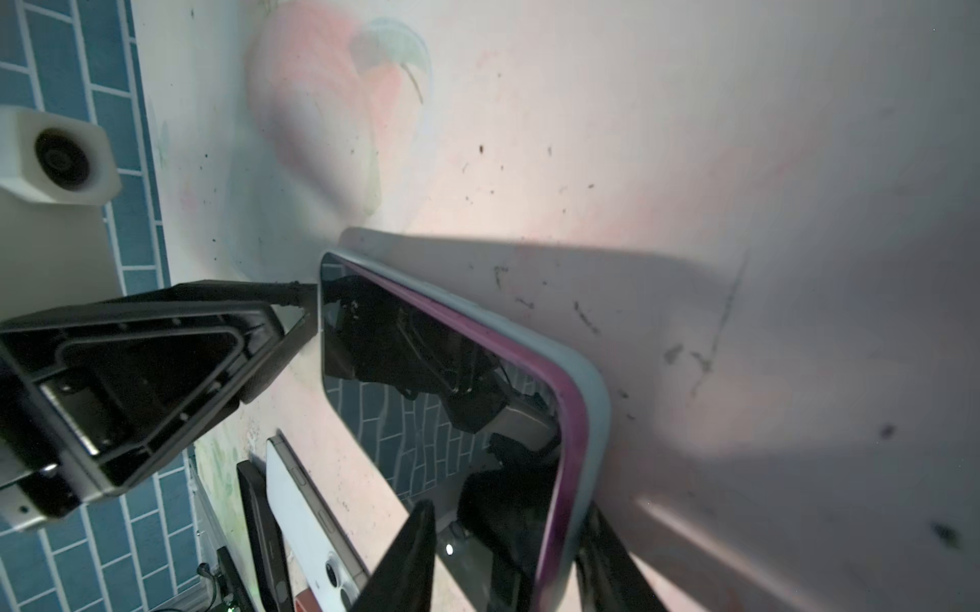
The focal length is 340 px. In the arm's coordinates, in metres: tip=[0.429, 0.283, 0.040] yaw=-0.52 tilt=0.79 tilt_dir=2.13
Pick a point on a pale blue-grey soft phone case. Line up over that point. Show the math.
Pale blue-grey soft phone case: pixel (593, 403)
Where the gripper would land: (538, 482)
Error right in the image ≈ 0.022 m
Error up in the image ≈ 0.031 m
Image right, in the arm's axes = (cos(yaw), sin(yaw)) = (cos(-0.52), sin(-0.52)) = (0.868, -0.497)
Image up, in the arm's axes = (-sin(yaw), cos(yaw)) = (0.497, 0.868)
Move = error right × image right + error up × image up = 0.022 × (0.868, -0.497) + 0.031 × (0.497, 0.868) = (0.035, 0.016) m
Goal = tip + move = (0.429, 0.283) + (0.035, 0.016) = (0.464, 0.299) m
Length of the move = √(0.035² + 0.016²) = 0.038 m
Lined up already (within 0.02 m)? 0.038 ≥ 0.02, so no
